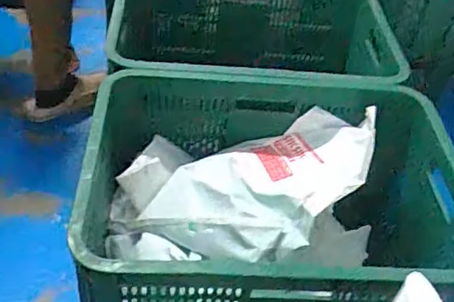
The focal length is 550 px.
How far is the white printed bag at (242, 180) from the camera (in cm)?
84.4
